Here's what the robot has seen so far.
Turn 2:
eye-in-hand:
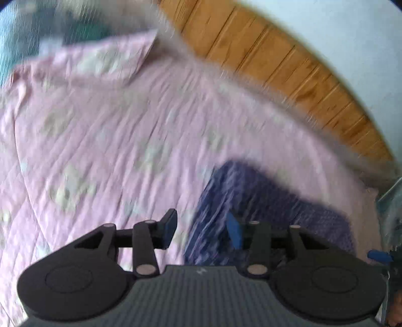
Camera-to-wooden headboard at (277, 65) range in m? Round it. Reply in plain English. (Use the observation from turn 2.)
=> The wooden headboard at (277, 65) sits 0.42 m from the camera.
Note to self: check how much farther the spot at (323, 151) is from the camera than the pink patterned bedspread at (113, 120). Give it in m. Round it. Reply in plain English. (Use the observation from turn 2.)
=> Along the optical axis, the spot at (323, 151) lies beyond the pink patterned bedspread at (113, 120) by 0.30 m.
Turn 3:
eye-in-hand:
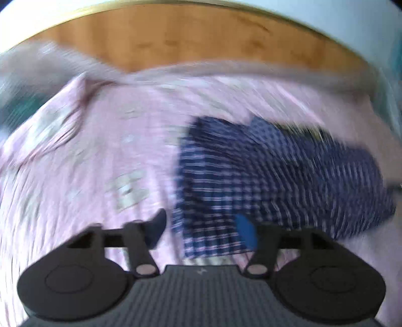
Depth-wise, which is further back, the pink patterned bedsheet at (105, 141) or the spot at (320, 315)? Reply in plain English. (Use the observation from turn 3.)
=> Between the pink patterned bedsheet at (105, 141) and the spot at (320, 315), the object deeper in the scene is the pink patterned bedsheet at (105, 141).
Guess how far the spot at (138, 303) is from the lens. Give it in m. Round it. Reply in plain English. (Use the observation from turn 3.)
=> The spot at (138, 303) is at a depth of 0.04 m.
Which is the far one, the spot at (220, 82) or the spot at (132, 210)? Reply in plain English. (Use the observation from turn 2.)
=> Between the spot at (220, 82) and the spot at (132, 210), the one lying at greater depth is the spot at (220, 82).
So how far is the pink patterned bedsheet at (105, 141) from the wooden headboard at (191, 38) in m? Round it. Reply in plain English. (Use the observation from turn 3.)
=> The distance of the pink patterned bedsheet at (105, 141) from the wooden headboard at (191, 38) is about 0.33 m.
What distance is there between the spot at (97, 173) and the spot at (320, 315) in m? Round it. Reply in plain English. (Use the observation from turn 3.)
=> The distance from the spot at (97, 173) to the spot at (320, 315) is 0.29 m.
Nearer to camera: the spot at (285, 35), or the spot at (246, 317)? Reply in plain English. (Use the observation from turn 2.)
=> Weighing the spot at (285, 35) against the spot at (246, 317) for camera distance, the nearer is the spot at (246, 317).
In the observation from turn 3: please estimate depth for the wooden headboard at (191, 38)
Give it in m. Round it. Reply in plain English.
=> The wooden headboard at (191, 38) has a depth from the camera of 0.38 m.
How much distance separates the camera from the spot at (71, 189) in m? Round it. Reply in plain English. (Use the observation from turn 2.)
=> The range from the camera to the spot at (71, 189) is 0.19 m.
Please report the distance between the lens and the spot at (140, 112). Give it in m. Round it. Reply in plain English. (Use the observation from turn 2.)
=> The distance from the camera to the spot at (140, 112) is 0.29 m.
